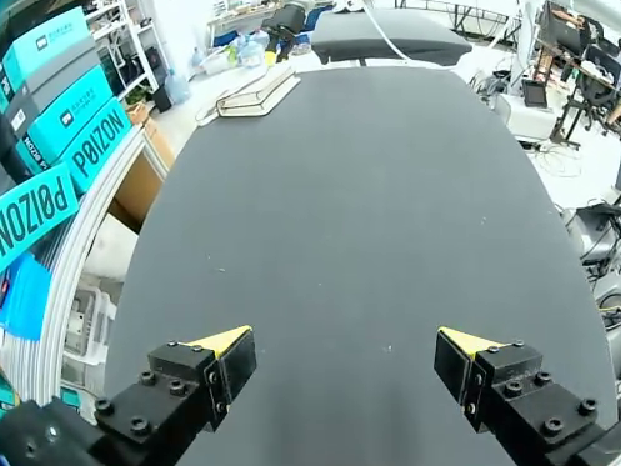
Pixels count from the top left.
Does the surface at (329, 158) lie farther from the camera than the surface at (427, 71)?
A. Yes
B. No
B
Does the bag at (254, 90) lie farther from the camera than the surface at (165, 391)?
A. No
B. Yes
B
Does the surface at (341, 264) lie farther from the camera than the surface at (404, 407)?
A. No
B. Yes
B
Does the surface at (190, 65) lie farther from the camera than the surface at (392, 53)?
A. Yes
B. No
A
